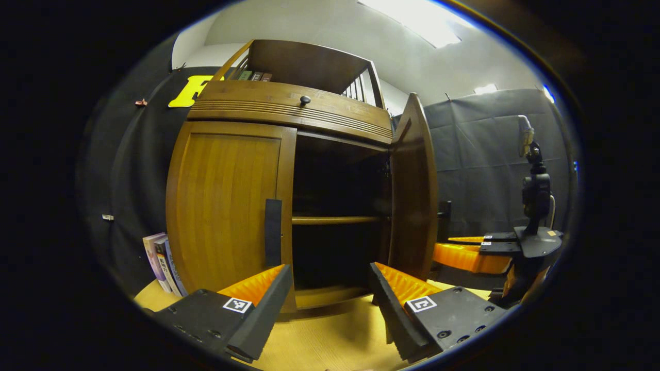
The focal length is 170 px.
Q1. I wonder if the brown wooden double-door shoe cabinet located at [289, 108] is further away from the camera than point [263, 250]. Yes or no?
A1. yes

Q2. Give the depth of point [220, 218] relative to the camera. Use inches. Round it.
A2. ~10 in

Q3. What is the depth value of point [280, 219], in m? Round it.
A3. ~0.28 m

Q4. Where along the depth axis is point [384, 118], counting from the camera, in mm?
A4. ~465 mm

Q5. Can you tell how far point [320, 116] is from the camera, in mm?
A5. ~378 mm

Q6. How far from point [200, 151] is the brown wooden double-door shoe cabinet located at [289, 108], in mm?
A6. ~233 mm

